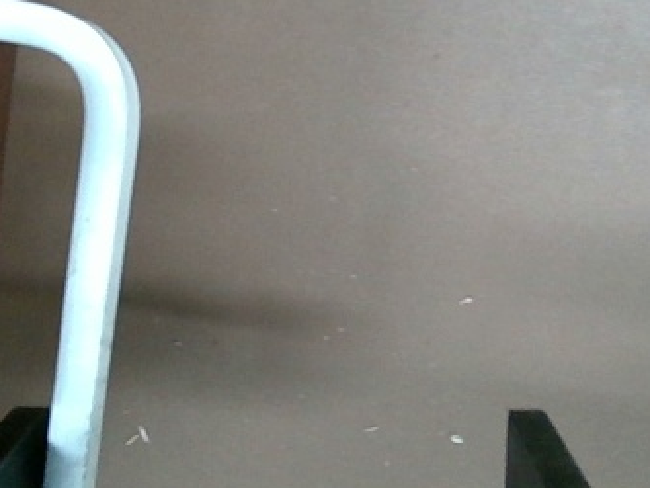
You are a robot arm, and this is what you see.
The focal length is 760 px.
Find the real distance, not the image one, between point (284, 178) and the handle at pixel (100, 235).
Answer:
0.157 m
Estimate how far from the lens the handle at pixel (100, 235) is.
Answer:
0.128 m
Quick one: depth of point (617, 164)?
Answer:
0.278 m
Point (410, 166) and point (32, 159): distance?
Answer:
0.141 m
